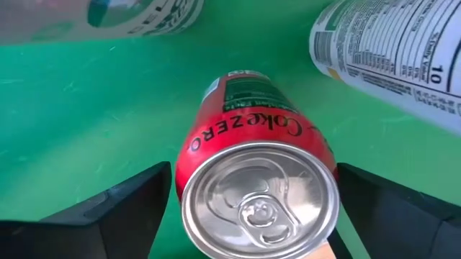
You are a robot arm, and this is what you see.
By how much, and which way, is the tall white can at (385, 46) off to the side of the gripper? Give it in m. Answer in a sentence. I need to move sideways to line up with the tall white can at (385, 46), and the move is 0.05 meters right.
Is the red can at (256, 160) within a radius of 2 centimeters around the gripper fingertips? No.
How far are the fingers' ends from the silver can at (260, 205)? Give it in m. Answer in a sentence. The silver can at (260, 205) lies roughly 0.03 meters from the fingertips.
